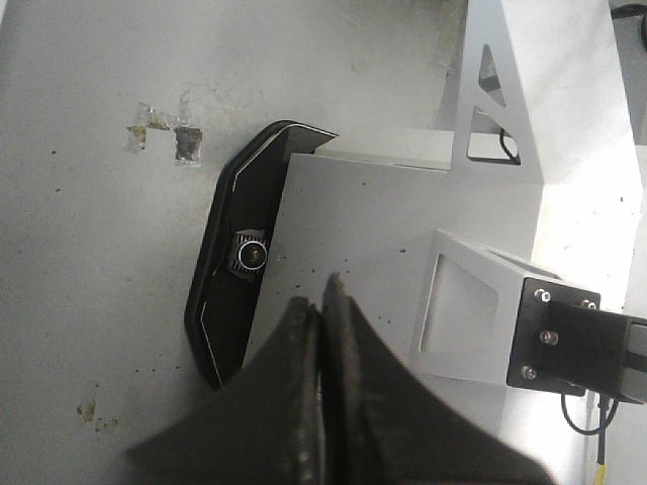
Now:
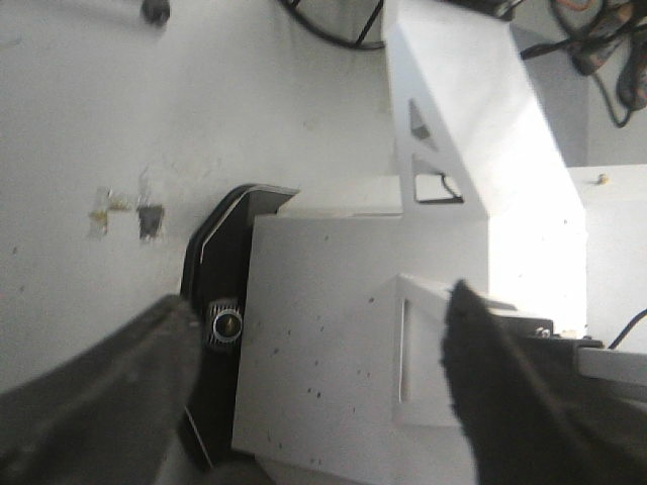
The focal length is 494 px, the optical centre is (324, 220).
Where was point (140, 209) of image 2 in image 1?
[178, 130]
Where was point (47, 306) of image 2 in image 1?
[80, 212]
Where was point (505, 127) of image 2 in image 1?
[581, 90]
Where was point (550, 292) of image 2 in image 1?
[590, 267]
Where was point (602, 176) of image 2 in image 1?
out of view
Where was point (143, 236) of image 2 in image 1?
[178, 157]
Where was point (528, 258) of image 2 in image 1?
[574, 230]
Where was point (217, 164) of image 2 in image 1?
[259, 95]
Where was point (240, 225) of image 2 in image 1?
[275, 160]
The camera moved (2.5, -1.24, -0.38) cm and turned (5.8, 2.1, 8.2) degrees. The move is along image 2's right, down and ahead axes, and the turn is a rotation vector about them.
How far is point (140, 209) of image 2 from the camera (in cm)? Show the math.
In image 1: (178, 130)
Lens distortion: small
Without the rotation = (178, 130) rotated by (-5.8, -2.1, -8.2) degrees = (152, 203)
Disparity in x = 152 - 140 = 12 px
Pixels from centre = 152 - 324 = -172 px
Depth = (focal length * move right - pixels from centre * move ahead) / disparity = (494 * 2.5 - (-172) * (-0.38)) / 12 = (1235 - 65.36) / 12 = 1169.64 / 12 = 97.5 cm
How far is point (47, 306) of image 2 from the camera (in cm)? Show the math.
In image 1: (80, 212)
Lens distortion: small
Without the rotation = (80, 212) rotated by (-5.8, -2.1, -8.2) degrees = (60, 299)
Disparity in x = 60 - 47 = 13 px
Pixels from centre = 60 - 324 = -264 px
Depth = (focal length * move right - pixels from centre * move ahead) / disparity = (494 * 2.5 - (-264) * (-0.38)) / 13 = (1235 - 100.32) / 13 = 1134.68 / 13 = 87.3 cm
